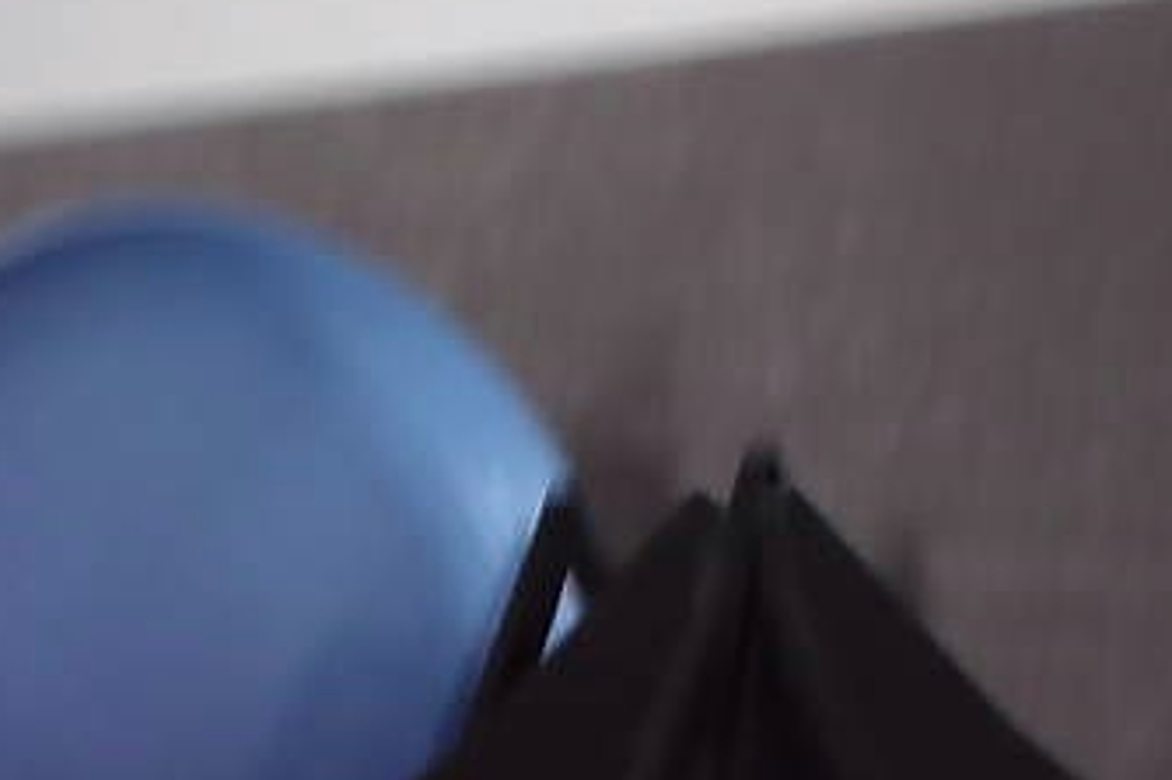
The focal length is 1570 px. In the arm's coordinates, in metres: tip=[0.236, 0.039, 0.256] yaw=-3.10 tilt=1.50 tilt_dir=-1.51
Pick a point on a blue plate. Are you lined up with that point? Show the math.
Blue plate: at (187, 571)
Going straight down, the gripper lands: below the image
Error right in the image ≈ -0.157 m
Error up in the image ≈ 0.182 m
Image right, in the arm's axes = (cos(yaw), sin(yaw)) = (cos(-3.10), sin(-3.10)) = (-0.999, -0.042)
Image up, in the arm's axes = (-sin(yaw), cos(yaw)) = (0.042, -0.999)
Move = error right * image right + error up * image up = -0.157 * (-0.999, -0.042) + 0.182 * (0.042, -0.999) = (0.164, -0.175) m
Goal = tip + move = (0.236, 0.039) + (0.164, -0.175) = (0.400, -0.136) m
Length of the move = sqrt(0.164^2 + (-0.175)^2) = 0.240 m
Lined up (within 0.02 m)? 0.240 >= 0.02, so no
